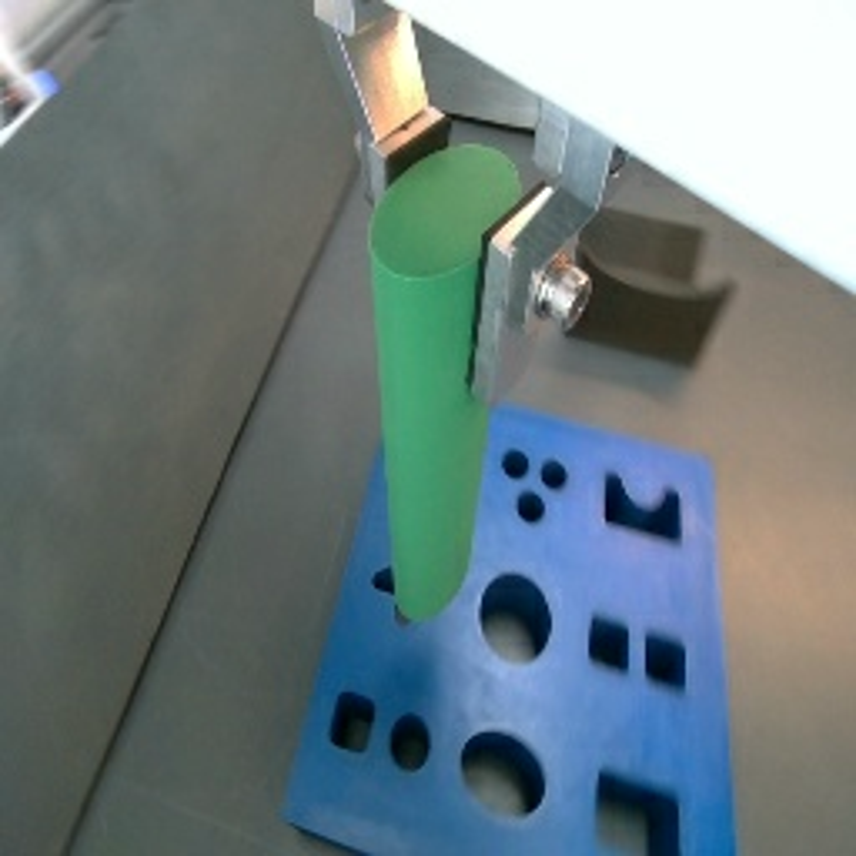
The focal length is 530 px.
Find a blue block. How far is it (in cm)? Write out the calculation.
Pixel: (603, 697)
Edge pixels: (332, 631), (720, 631)
Size in the image = 720 - 332 = 388 px
Real size ≈ 23.2 cm
Distance from the camera = focal length · real size / size in the image = 530 · 23.2 / 388 = 31.7 cm
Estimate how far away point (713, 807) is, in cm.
27.1
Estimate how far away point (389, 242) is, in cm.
12.2
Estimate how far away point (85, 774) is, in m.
0.314
